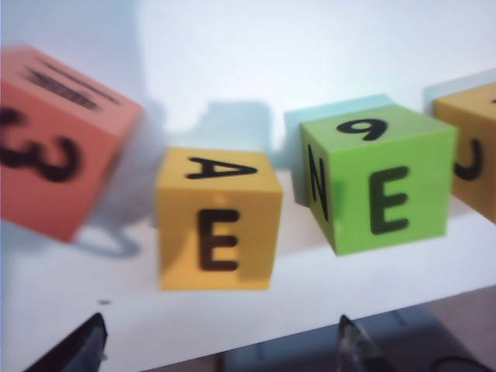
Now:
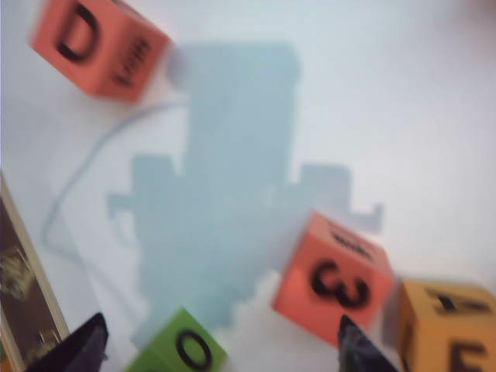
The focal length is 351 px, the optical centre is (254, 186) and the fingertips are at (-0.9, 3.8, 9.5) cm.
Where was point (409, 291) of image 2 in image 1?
[166, 160]
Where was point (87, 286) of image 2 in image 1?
out of view
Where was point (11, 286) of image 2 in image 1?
out of view
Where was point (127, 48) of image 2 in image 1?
out of view
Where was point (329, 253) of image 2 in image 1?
[15, 101]
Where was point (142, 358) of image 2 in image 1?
out of view
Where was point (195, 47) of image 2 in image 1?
out of view
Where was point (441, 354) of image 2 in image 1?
[189, 225]
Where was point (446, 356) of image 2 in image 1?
[195, 227]
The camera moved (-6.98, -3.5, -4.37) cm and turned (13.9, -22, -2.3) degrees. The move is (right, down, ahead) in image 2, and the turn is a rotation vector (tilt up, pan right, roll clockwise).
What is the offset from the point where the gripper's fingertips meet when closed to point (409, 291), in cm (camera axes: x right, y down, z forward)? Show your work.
Match in image 1: (166, 160)
Lens distortion: small
With the camera's turn undone = (166, 160) rotated by (-13.9, 22, 2.3) degrees = (303, 246)
Disparity in x = 303 - 409 = -106 px
Pixels from centre = 303 - 254 = 49 px
Depth = (focal length * move right - pixels from centre * move ahead) / disparity = (351 * (-6.98) - 49 * (-4.37)) / (-106) = (-2449.98 - (-214.13)) / (-106) = -2235.85 / (-106) = 21.1 cm
Right of the camera = (x - centre x) * depth / focal length = (409 - 254) * 21.1 / 351 = 9.3 cm
Down from the camera = (y - centre y) * depth / focal length = (291 - 186) * 21.1 / 351 = 6.3 cm
From the fingertips = (right, down, depth) - fingertips = (9.3, 6.3, 21.1) - (-0.9, 3.8, 9.5) = (10.2, 2.5, 11.6) cm
If I closed now, would that point be between the fingertips? no
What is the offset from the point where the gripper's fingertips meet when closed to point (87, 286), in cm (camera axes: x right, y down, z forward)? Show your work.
Match in image 1: out of view, so can't triangulate
Depth by eye: about 29.7 cm
Right of the camera: about -14.0 cm
Down from the camera: about 8.3 cm
From the fingertips = (right, down, depth) - fingertips = (-14.0, 8.3, 29.7) - (-0.9, 3.8, 9.5) = (-13.1, 4.5, 20.2) cm
If I closed now, would that point be between the fingertips? no
